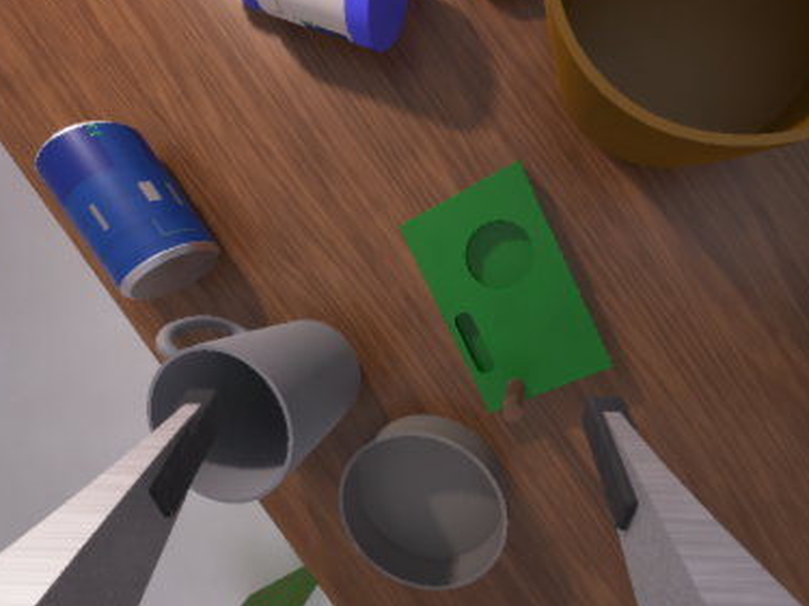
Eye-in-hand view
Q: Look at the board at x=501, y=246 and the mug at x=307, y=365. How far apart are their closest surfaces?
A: 8.1 cm
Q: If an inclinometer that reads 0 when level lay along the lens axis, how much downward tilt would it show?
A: 72 deg
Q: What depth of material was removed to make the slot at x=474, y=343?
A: 1.1 cm
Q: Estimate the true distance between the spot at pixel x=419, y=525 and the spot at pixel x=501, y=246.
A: 22.8 cm
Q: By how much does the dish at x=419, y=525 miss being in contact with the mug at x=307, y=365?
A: 2.5 cm
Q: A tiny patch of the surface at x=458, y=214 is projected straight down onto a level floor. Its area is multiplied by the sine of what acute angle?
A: 90 deg
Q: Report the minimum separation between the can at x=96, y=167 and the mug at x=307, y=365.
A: 3.7 cm
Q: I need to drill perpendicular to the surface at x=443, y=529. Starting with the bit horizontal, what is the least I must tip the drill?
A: 90 deg
